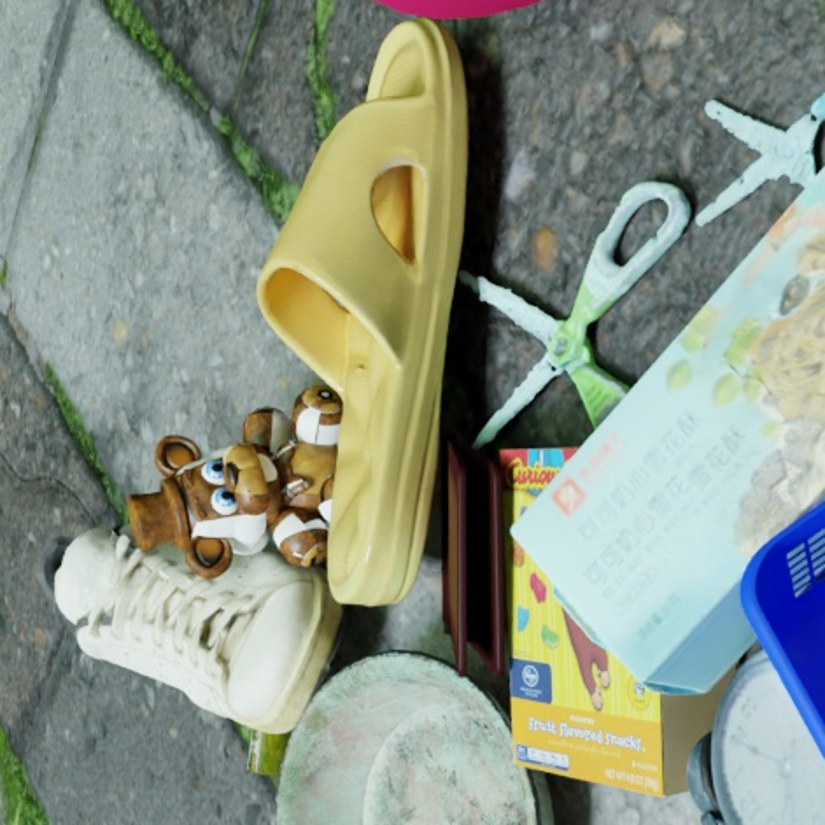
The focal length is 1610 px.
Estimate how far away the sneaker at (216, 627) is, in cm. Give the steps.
Edges: (52, 561), (328, 664)
True span across the line of sight ≈ 15.2 cm
Span in the image = √((328 − 52)² + (664 − 561)²) = 295 px
Depth = focal length × true span / span in the image = 1610 × 15.2 / 295 = 83.0 cm
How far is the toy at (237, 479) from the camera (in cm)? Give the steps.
Edges: (127, 499), (330, 499)
True span across the line of sight ≈ 9.9 cm
Span in the image = 330 − 127 = 203 px
Depth = focal length × true span / span in the image = 1610 × 9.9 / 203 = 78.5 cm
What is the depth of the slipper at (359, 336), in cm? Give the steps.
Edges: (404, 21), (341, 602)
True span across the line of sight ≈ 26.2 cm
Span in the image = √((404 − 341)² + (602 − 21)²) = 584 px
Depth = focal length × true span / span in the image = 1610 × 26.2 / 584 = 72.2 cm
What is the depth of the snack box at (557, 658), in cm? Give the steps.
Edges: (574, 448), (588, 783)
True span across the line of sight ≈ 12.9 cm
Span in the image = √((588 − 574)² + (783 − 448)²) = 335 px
Depth = focal length × true span / span in the image = 1610 × 12.9 / 335 = 62.0 cm
